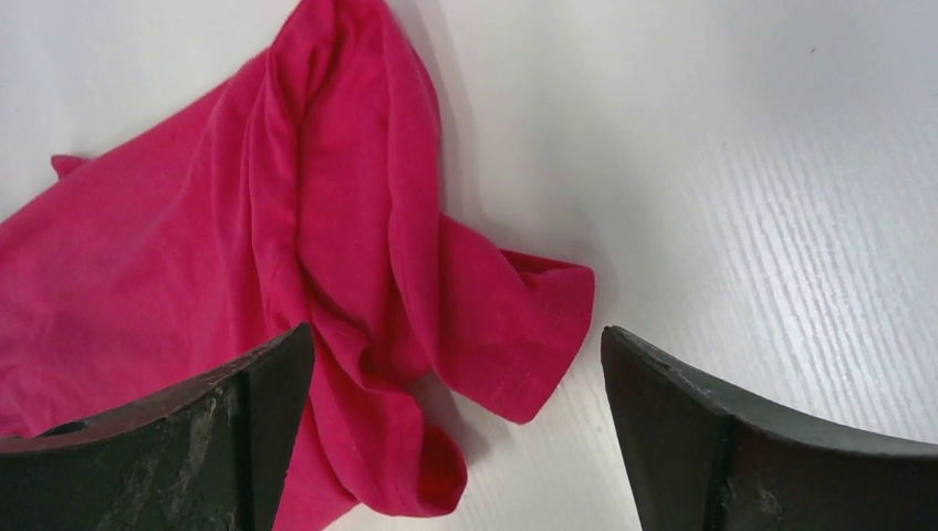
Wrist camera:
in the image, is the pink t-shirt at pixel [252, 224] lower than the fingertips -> no
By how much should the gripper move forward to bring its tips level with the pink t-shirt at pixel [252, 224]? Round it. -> 10 centimeters
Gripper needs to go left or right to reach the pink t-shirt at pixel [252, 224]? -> left
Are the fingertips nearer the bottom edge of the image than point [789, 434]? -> no
